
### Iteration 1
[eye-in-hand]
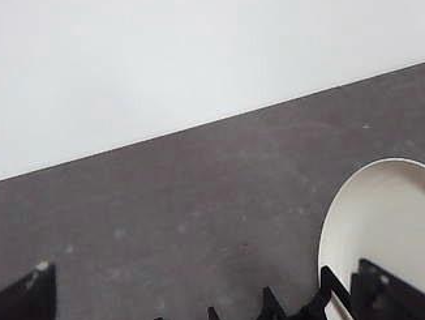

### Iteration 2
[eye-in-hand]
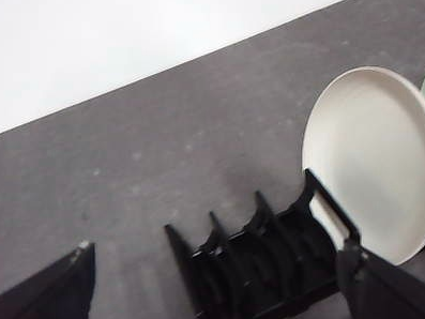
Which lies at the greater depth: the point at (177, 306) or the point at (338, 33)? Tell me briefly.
The point at (338, 33).
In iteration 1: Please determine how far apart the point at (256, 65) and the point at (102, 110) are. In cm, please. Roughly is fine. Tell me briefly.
Straight line: 24 cm.
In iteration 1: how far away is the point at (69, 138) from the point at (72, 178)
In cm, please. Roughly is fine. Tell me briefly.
Just about 6 cm.
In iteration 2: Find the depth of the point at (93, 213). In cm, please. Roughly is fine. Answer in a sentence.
The camera is 67 cm from the point at (93, 213).
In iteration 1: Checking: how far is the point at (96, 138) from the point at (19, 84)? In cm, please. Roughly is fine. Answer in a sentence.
They're about 14 cm apart.
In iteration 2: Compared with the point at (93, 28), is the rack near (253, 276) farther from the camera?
no
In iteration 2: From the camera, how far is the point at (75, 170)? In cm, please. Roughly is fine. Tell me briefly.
Roughly 74 cm.
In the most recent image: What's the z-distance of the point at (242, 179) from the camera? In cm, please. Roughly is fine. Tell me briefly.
Approximately 65 cm.
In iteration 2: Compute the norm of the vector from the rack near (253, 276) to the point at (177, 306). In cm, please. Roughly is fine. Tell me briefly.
Roughly 9 cm.
